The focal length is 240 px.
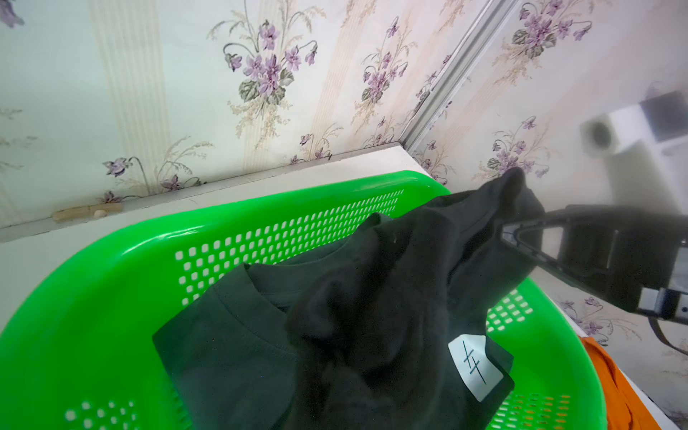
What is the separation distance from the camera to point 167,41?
19.1 cm

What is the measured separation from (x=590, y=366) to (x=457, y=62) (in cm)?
51.6

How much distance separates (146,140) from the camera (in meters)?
0.229

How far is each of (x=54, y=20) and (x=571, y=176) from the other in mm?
705

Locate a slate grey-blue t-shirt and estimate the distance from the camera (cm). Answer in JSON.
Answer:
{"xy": [230, 335], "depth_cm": 17.6}

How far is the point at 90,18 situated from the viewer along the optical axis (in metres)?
0.157

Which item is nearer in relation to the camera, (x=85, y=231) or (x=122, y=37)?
(x=122, y=37)

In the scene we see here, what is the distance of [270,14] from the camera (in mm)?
227

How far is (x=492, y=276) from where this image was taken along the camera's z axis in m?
0.213

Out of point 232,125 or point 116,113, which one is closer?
point 116,113

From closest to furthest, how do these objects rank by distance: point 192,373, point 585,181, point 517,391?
1. point 192,373
2. point 517,391
3. point 585,181

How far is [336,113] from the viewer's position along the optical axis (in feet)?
1.289

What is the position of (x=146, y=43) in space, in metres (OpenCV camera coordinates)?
(-0.148, -0.120, 0.183)

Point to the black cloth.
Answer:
[371,298]

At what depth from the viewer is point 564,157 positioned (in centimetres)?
46.6

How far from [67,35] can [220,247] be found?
0.527 feet

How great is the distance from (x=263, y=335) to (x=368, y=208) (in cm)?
15.5

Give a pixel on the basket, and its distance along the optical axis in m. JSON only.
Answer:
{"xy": [111, 260], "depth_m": 0.122}

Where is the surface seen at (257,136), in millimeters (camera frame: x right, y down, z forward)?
(-107, -92, 315)

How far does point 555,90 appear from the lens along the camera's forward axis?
448 millimetres
